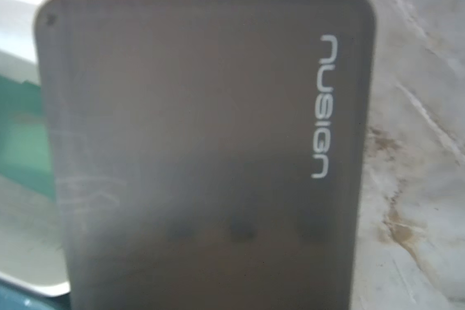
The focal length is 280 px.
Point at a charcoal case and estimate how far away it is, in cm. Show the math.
Position in the image: (198, 165)
Opposite edges: (58, 204), (358, 204)
Apparent span = 358 − 58 = 300 px
Real span ≈ 6.8 cm
Depth = focal length × real span / apparent span = 280 × 6.8 / 300 = 6.3 cm
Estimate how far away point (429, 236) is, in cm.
19.2
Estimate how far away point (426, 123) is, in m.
0.194
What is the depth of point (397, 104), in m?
0.198
